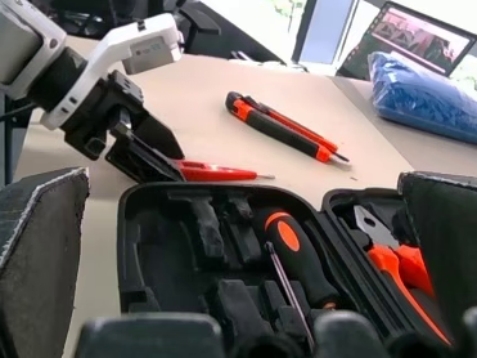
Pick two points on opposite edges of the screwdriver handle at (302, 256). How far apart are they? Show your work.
Actual size ≈ 2.3 cm
Edge pixels: (284, 269), (314, 249)
Apparent size = sqrt((314 - 284)^2 + (269 - 249)^2) = 36 px
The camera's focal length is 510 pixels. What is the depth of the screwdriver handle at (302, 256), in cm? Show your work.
Distance = focal length * actual size / apparent size = 510 * 2.3 / 36 = 32.6 cm
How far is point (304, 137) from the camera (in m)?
0.507
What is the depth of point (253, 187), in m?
0.376
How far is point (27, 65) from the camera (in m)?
0.338
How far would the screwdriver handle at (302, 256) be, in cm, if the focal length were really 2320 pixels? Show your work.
Distance = focal length * actual size / apparent size = 2320 * 2.3 / 36 = 148.2 cm
